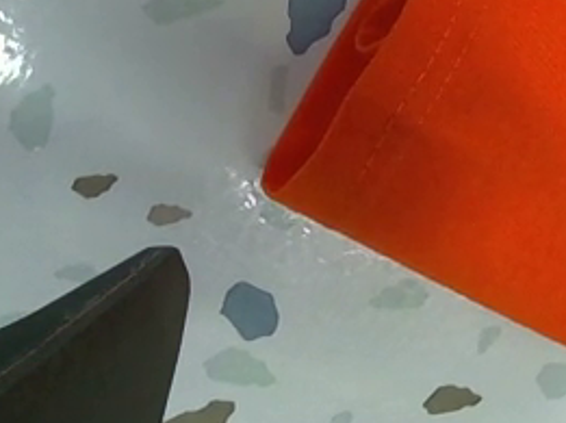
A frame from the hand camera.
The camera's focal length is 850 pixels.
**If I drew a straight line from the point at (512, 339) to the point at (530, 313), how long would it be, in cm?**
0.9 cm

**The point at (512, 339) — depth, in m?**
0.216 m

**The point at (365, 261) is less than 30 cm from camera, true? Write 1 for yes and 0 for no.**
1

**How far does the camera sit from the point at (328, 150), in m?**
0.184 m

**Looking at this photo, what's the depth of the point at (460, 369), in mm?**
218 mm

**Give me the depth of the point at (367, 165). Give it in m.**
0.188 m

